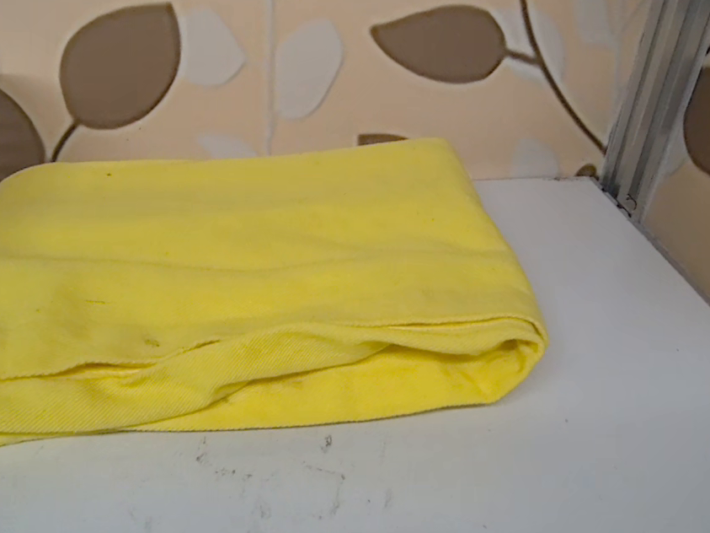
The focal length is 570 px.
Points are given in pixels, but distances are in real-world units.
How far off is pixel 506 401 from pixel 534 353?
1.50 inches

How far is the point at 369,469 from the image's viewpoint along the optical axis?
0.805 feet

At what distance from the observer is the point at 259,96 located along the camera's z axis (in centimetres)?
46.8

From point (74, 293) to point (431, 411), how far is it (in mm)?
182

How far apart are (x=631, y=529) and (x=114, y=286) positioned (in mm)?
256

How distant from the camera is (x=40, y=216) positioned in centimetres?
32.6

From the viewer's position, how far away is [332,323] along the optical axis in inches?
10.04

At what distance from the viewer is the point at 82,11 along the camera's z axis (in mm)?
424

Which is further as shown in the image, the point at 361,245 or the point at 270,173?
the point at 270,173

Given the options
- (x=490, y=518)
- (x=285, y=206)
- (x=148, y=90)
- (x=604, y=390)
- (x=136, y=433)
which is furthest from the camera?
(x=148, y=90)

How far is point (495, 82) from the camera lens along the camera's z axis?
486 millimetres

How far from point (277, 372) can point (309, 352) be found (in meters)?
0.016

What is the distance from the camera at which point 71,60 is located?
438 mm

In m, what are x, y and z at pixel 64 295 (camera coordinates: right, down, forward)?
(-0.140, 0.014, 0.269)

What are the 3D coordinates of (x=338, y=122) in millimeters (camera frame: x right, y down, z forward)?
(-13, -109, 487)

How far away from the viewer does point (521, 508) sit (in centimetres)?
23.1

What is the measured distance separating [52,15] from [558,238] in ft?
1.289

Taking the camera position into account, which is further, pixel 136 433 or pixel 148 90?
pixel 148 90

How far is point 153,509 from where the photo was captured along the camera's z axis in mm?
224

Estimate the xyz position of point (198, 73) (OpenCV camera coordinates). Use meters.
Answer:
(-0.121, -0.137, 0.454)

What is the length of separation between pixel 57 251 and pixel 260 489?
6.62 inches

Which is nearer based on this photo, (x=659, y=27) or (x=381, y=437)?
(x=381, y=437)

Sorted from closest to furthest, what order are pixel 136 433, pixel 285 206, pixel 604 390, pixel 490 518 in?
1. pixel 490 518
2. pixel 136 433
3. pixel 604 390
4. pixel 285 206
